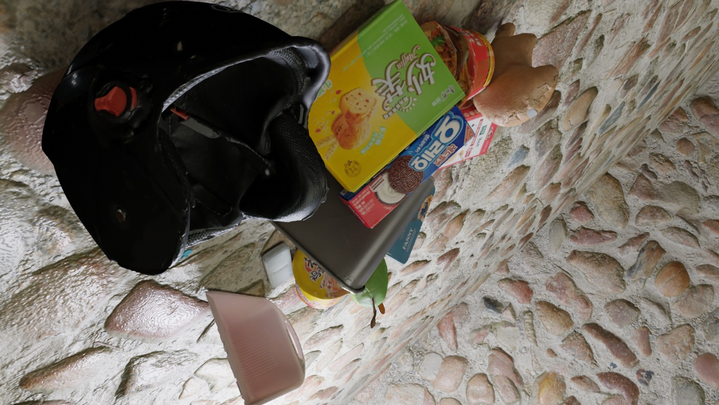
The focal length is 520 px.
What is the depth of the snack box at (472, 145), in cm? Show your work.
Edges: (471, 104), (448, 167)
Real span ≈ 12.2 cm
Apparent span = √((471 − 448)² + (167 − 104)²) = 67 px
Distance from the camera = focal length × real span / apparent span = 520 × 12.2 / 67 = 94.7 cm
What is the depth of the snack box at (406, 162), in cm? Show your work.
Edges: (353, 213), (469, 126)
Real span ≈ 20.8 cm
Apparent span = √((469 − 353)² + (213 − 126)²) = 145 px
Distance from the camera = focal length × real span / apparent span = 520 × 20.8 / 145 = 74.6 cm
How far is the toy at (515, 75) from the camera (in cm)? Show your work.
Edges: (534, 34), (493, 123)
Real span ≈ 16.5 cm
Apparent span = √((534 − 493)² + (123 − 34)²) = 98 px
Distance from the camera = focal length × real span / apparent span = 520 × 16.5 / 98 = 87.6 cm
